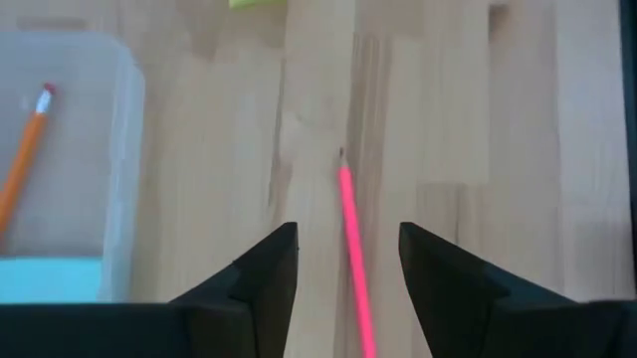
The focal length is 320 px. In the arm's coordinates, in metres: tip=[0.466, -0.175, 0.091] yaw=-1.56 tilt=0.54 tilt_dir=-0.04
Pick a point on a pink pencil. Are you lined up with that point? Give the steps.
Pink pencil: at (350, 239)
Where the gripper would land: (333, 241)
Offset right in the picture ≈ 0.010 m
Offset up in the picture ≈ 0.001 m
Picture right, in the arm's axes = (cos(yaw), sin(yaw)) = (cos(-1.56), sin(-1.56)) = (0.011, -1.000)
Picture up, in the arm's axes = (-sin(yaw), cos(yaw)) = (1.000, 0.011)
Move = offset right · picture right + offset up · picture up = 0.010 · (0.011, -1.000) + 0.001 · (1.000, 0.011) = (0.001, -0.010) m
Goal = tip + move = (0.466, -0.175) + (0.001, -0.010) = (0.467, -0.185) m
Length of the move = √(0.001² + (-0.010)²) = 0.010 m
Lined up (within 0.02 m)? 0.010 < 0.02, so yes
